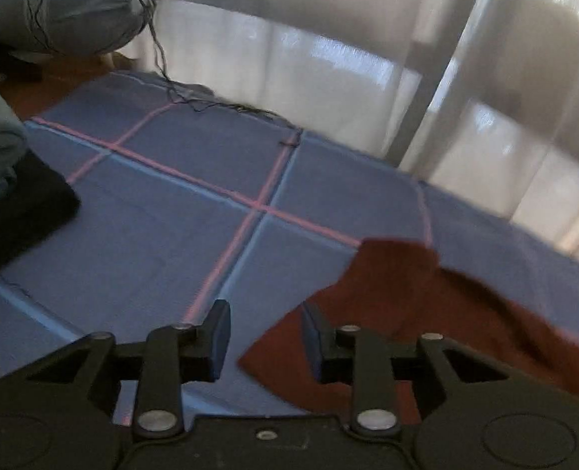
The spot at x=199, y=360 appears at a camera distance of 8.9 cm.
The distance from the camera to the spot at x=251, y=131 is 38.6 cm.
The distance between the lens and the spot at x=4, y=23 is 26.0 cm.
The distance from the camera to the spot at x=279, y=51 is 39.8 cm.
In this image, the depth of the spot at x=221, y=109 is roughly 40.8 cm.
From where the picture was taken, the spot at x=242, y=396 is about 18.6 cm away.
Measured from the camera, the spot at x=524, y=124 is 37.2 cm away.
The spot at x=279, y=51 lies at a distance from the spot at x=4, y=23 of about 32.7 cm.
